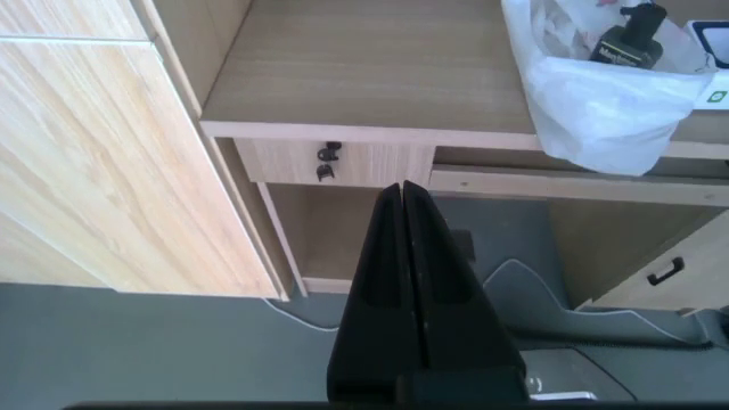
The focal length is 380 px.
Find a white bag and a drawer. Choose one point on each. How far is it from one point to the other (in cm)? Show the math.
White bag: at (608, 109), depth ≈ 41.3 cm
Drawer: at (281, 161), depth ≈ 58.3 cm
Difference across the image ≈ 39.9 cm
Depth difference = 58.3 - 41.3 = 17.0 cm
Straight-line distance = √(difference across the image² + depth difference²) = √(39.9² + 17.0²) = 43.4 cm
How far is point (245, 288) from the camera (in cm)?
98.6
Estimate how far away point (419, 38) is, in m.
0.621
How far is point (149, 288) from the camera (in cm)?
102.9
